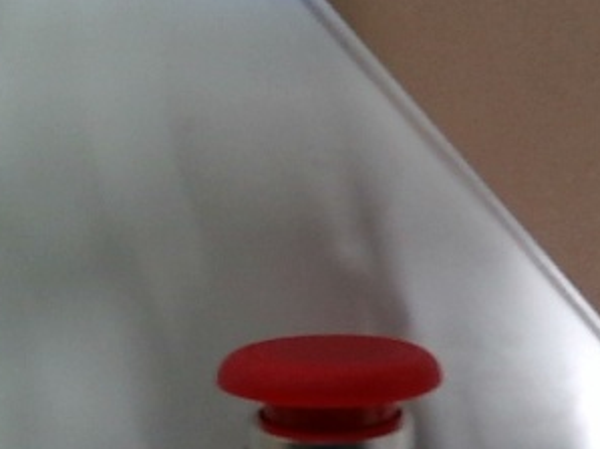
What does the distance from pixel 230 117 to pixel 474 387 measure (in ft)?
0.24

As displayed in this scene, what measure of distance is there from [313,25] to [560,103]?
0.16m

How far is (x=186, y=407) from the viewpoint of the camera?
16.5 centimetres

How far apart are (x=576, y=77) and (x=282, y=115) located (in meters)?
0.17

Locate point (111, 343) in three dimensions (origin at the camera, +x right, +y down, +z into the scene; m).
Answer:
(-0.038, 0.025, 0.167)

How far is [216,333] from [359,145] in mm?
48

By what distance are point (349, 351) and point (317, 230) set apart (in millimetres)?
30

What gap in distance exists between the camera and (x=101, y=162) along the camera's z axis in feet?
0.55

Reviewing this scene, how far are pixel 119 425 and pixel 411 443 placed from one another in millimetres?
66

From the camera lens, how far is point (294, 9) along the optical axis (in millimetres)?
161

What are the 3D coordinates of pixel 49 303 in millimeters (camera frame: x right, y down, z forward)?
(-51, 17, 170)

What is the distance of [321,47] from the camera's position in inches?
6.30

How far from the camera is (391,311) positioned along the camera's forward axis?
158 millimetres

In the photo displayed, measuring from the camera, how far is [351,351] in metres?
0.14

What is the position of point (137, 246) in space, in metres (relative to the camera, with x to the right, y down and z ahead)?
(-0.032, 0.005, 0.167)

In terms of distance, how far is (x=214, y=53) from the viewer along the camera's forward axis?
0.16 meters

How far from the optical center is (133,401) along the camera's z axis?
0.17 metres

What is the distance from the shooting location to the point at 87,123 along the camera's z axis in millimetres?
168
